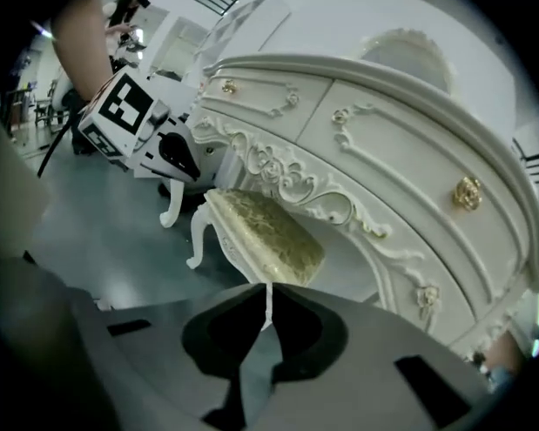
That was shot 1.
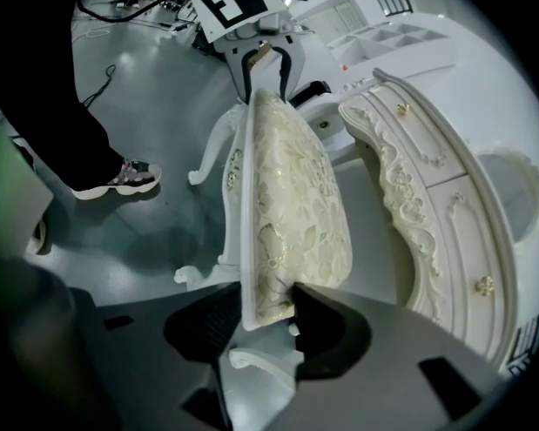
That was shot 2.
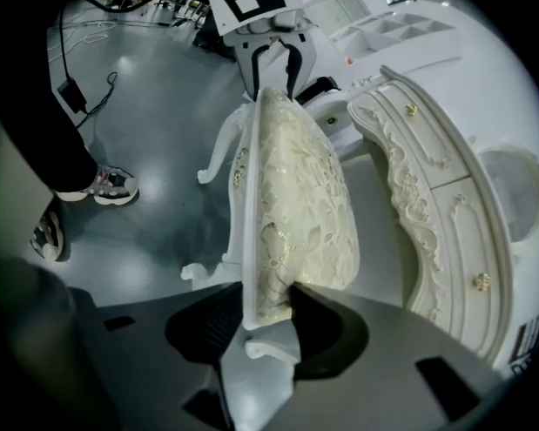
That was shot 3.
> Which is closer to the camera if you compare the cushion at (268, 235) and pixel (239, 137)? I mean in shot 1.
It looks like pixel (239, 137) is nearer.
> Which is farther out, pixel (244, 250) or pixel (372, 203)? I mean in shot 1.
That would be pixel (244, 250).
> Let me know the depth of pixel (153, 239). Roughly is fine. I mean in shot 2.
324 millimetres or so.
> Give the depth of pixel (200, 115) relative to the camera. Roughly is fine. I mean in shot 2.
Its depth is about 552 millimetres.
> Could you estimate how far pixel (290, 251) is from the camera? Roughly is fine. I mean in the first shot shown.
281 millimetres or so.
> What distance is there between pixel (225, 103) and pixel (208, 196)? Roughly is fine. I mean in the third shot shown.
roughly 669 millimetres
